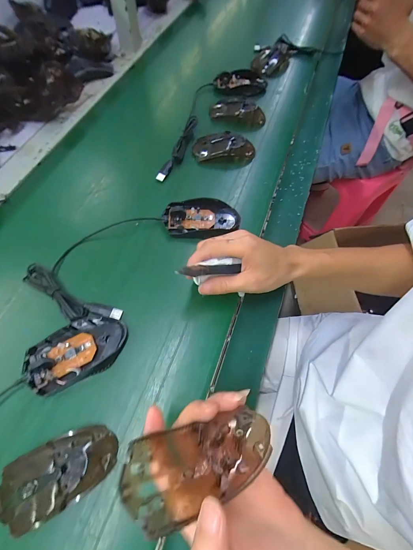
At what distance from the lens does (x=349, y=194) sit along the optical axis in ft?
3.072

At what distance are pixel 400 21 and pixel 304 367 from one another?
3.032 ft

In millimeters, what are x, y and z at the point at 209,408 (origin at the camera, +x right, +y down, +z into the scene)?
(2, 111, 213)

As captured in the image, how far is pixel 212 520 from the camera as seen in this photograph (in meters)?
0.155

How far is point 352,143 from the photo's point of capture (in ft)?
2.473

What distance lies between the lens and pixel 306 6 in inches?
37.76

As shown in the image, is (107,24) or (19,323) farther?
(107,24)

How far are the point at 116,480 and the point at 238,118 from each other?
574 mm

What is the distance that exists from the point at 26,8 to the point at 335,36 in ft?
2.455

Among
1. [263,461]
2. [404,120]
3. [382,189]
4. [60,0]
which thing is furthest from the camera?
[382,189]

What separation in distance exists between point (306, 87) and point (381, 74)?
0.393m

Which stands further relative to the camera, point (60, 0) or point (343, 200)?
point (343, 200)

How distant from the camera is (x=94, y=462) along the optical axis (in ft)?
0.816

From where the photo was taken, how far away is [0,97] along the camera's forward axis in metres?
0.458

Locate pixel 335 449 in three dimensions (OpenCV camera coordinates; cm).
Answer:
(19.3, 26.3, 38.8)

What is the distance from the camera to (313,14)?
2.692 feet

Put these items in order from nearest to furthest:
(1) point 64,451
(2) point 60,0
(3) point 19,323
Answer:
(1) point 64,451
(3) point 19,323
(2) point 60,0

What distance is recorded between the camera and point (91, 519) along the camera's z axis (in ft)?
0.794

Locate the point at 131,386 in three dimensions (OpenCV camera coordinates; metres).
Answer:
(-0.086, 0.127, 0.294)

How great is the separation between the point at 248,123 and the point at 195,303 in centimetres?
37.6

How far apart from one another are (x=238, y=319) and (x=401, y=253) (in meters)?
0.252

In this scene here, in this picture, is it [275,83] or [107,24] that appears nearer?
[275,83]

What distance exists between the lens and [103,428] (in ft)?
0.894
